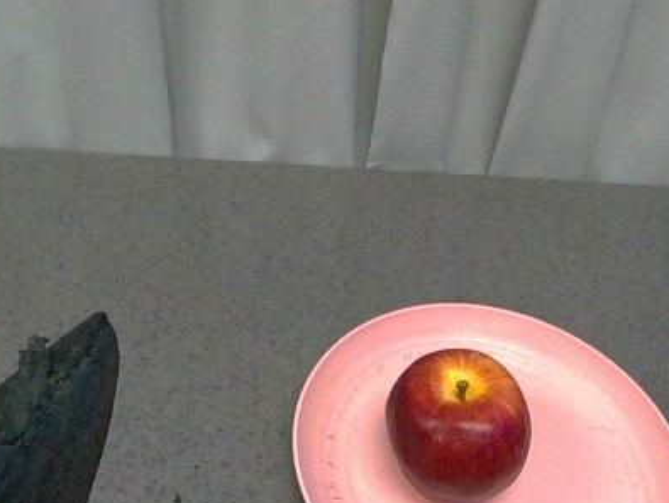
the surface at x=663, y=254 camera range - 0.613 m
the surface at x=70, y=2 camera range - 0.609 m
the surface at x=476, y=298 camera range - 0.546 m
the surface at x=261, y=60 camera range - 0.644 m
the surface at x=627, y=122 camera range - 0.676 m
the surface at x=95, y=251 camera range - 0.569 m
